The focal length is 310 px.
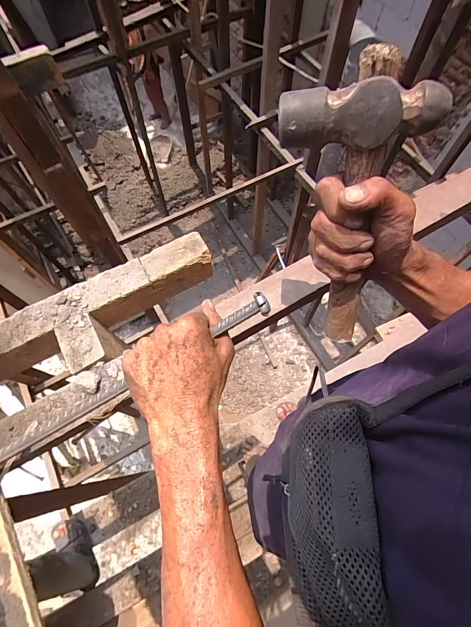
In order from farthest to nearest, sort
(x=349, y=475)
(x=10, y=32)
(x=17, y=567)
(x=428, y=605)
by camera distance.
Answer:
(x=10, y=32) → (x=17, y=567) → (x=349, y=475) → (x=428, y=605)

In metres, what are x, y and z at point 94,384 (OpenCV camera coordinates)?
(-0.163, 0.082, 0.355)

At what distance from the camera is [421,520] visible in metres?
0.171

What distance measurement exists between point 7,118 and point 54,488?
126.8cm

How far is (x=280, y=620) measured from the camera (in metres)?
2.104

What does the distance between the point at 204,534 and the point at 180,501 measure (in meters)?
0.028

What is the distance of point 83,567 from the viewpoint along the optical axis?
1112mm

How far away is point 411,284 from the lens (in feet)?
1.089

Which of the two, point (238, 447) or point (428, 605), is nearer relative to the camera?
point (428, 605)

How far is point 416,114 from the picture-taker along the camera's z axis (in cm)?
21.8

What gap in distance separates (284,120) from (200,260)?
236mm

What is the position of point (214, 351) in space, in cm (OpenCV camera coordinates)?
(-1.9, 3.5, 27.8)

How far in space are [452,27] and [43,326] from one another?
154.2 centimetres

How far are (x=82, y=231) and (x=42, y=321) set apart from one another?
61.3 cm

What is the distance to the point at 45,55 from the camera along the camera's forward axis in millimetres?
592

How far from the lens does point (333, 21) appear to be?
1.763 meters

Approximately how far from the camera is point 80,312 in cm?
39.7

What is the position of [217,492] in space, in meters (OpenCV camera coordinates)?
(-0.014, 0.139, 0.238)

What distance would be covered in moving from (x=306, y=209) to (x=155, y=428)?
2.476 m

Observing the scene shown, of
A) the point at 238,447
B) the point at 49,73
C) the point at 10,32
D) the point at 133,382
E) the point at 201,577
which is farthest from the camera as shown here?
the point at 10,32

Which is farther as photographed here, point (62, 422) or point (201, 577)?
point (62, 422)

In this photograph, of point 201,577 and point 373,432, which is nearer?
point 201,577

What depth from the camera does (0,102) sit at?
22.78 inches
